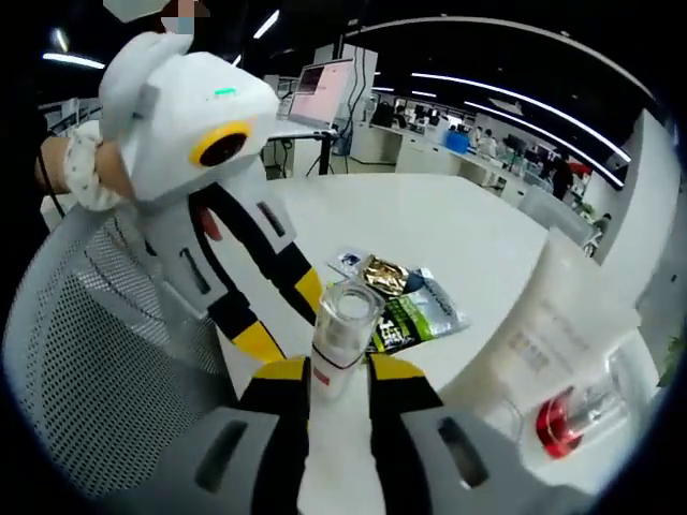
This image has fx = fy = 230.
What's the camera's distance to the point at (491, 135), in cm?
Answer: Maybe 363.5 cm.
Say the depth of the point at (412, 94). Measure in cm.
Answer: About 440.3 cm.
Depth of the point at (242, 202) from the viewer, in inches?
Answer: Depth: 4.9 in.
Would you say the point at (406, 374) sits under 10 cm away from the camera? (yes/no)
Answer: yes
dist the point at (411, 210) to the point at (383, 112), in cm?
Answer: Estimated: 343.5 cm.
